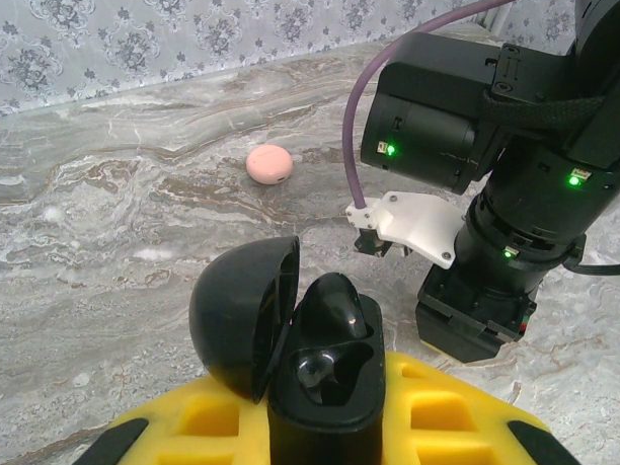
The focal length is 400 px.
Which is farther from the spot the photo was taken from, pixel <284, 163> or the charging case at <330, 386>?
pixel <284, 163>
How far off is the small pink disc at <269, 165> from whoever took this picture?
16.4 inches
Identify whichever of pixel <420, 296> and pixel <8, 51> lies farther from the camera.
pixel <8, 51>
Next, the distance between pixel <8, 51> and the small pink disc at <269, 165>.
12.7 inches
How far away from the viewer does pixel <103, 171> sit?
16.5 inches
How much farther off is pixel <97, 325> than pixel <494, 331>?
2.5 inches
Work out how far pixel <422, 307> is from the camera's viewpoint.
10.8 inches
